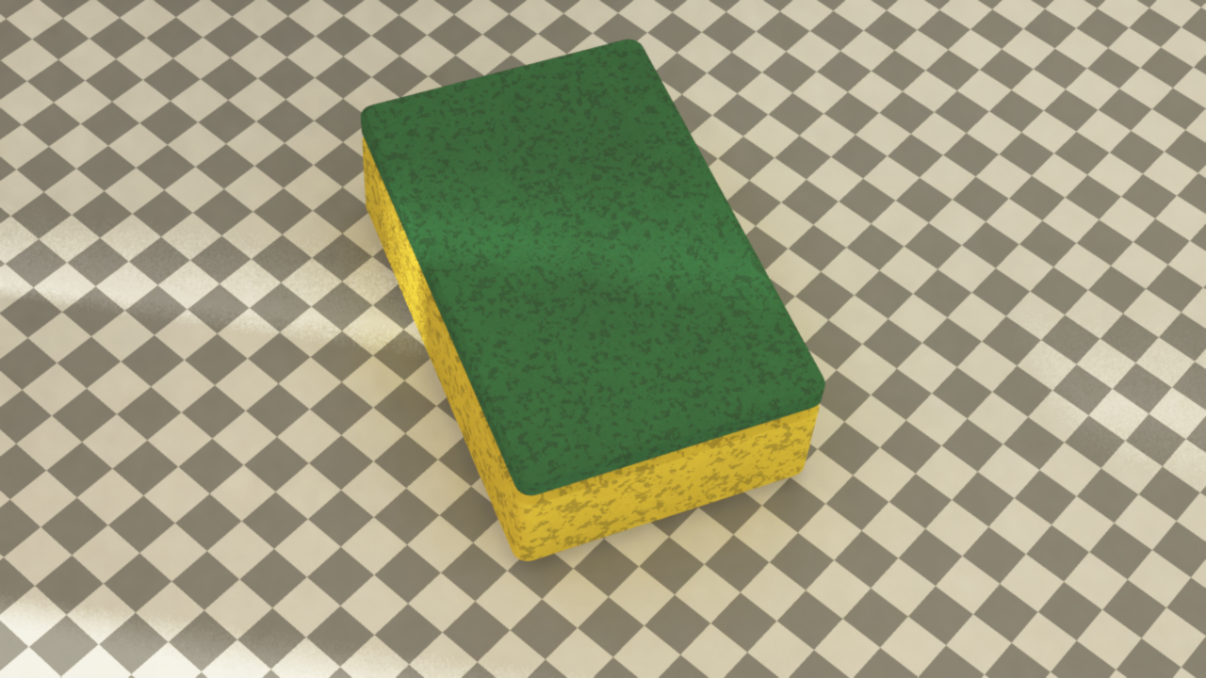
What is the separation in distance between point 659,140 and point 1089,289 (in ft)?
0.299

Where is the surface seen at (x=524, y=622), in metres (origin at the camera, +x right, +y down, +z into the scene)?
(-0.013, 0.049, 0.357)

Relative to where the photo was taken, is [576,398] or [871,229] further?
[871,229]

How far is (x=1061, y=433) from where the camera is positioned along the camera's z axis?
385mm

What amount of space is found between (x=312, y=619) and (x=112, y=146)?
0.371 feet

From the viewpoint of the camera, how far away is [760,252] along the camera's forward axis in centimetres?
40.5

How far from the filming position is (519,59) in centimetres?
43.1

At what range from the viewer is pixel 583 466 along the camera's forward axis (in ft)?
1.122

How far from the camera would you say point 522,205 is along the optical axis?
14.62 inches

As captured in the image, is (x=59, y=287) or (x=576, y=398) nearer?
(x=576, y=398)

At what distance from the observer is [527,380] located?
0.350 m

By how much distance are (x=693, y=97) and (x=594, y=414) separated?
104mm

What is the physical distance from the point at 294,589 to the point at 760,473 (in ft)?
0.275

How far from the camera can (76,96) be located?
1.372 feet

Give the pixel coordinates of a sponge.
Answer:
(586,297)

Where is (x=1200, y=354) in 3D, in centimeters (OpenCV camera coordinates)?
(11.4, 0.3, 39.7)

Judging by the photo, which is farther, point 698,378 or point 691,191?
point 691,191

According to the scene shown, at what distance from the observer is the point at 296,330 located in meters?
0.389
